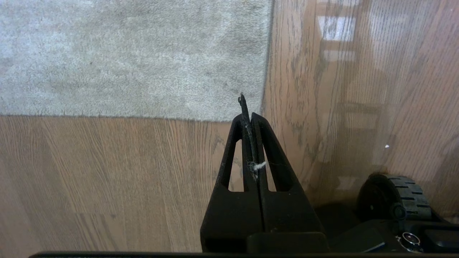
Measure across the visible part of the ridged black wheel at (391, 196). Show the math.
Actual size: about 13.4 cm
Opposite edges: (358, 197), (425, 196)
Size in pixels = sqrt((425 - 358)^2 + (197 - 196)^2) = 67 px
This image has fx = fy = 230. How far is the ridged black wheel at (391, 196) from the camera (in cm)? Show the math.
Distance from the camera = focal length * actual size / size in pixels = 230 * 13.4 / 67 = 46.0 cm
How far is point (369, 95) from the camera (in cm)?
46.4
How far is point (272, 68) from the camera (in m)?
0.45
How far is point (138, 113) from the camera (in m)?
0.49
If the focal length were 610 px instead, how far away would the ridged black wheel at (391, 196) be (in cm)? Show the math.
Distance from the camera = focal length * actual size / size in pixels = 610 * 13.4 / 67 = 122.0 cm
